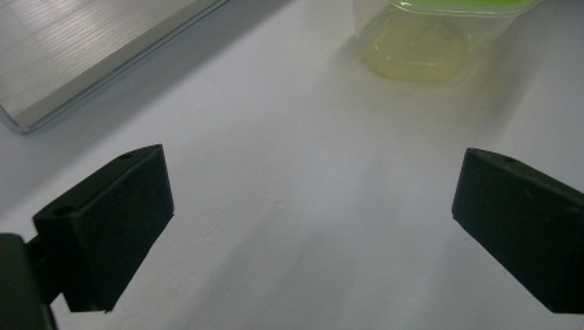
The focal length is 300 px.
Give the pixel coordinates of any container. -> [420, 41]
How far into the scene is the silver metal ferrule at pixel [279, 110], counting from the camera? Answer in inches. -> I can't answer that: there isn't a silver metal ferrule in the photo.
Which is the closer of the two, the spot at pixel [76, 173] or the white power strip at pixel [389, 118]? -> There isn't a white power strip in this view.
